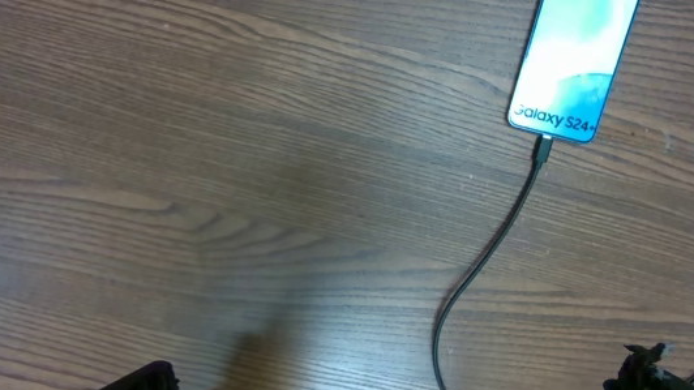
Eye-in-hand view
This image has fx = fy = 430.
am i left of the phone at <582, 26>
1. Yes
2. No
-> 1
What is the up/down distance the TCP must travel in the tool frame to align with the phone at <582, 26>?
1. 0.074 m up
2. 0.074 m down
-> 1
How far to go forward till I'm level with the phone at <582, 26>?
1. 0.111 m
2. 0.299 m
3. 0.182 m
4. 0.068 m
-> 2
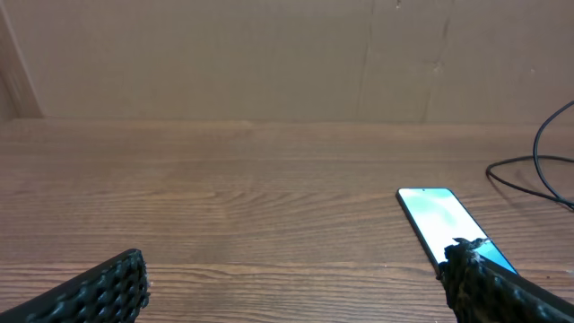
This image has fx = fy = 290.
am i left of the phone at <441, 220>
1. No
2. Yes
-> 2
How far to go forward till I'm level with the phone at <441, 220>?
1. 0.109 m
2. 0.211 m
3. 0.409 m
4. 0.791 m
-> 2
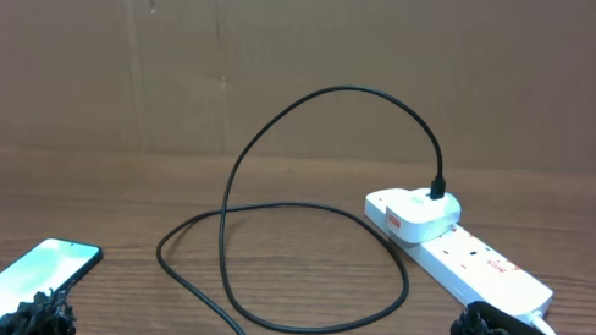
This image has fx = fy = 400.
am i left of the phone at <59, 262>
1. No
2. Yes
-> 1
How far to go forward till I'm level with the phone at <59, 262>?
1. 0.248 m
2. 0.528 m
3. 0.116 m
-> 1
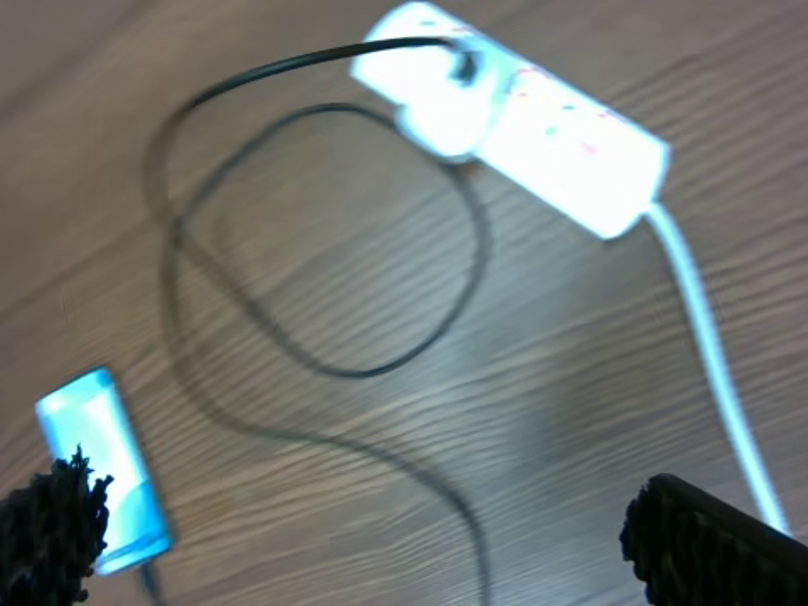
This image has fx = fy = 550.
am i left of the phone at <83, 413>
1. Yes
2. No
-> 2
How far to go forward till I'm level with the phone at <83, 413>?
1. 0.494 m
2. 0.295 m
3. 0.176 m
4. 0.827 m
-> 2
